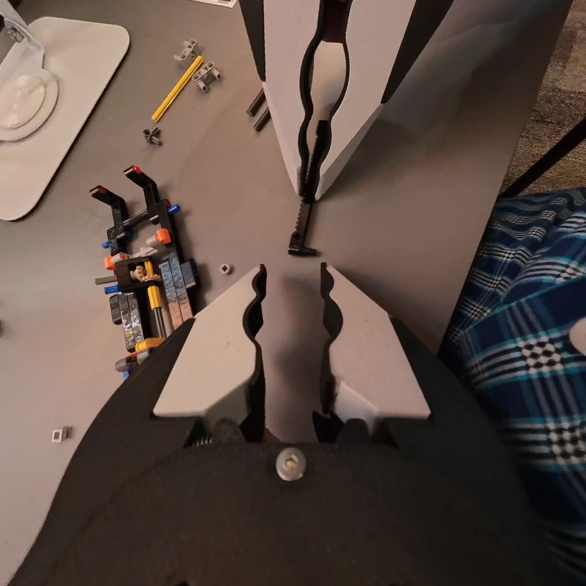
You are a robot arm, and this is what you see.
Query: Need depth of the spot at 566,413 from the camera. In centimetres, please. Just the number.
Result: 6.6
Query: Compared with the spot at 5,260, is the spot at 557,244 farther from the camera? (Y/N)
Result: N
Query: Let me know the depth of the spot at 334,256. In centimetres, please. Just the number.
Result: 16.4
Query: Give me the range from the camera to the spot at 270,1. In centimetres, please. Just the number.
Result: 10.5
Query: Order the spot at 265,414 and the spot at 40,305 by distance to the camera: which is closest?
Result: spot at 265,414
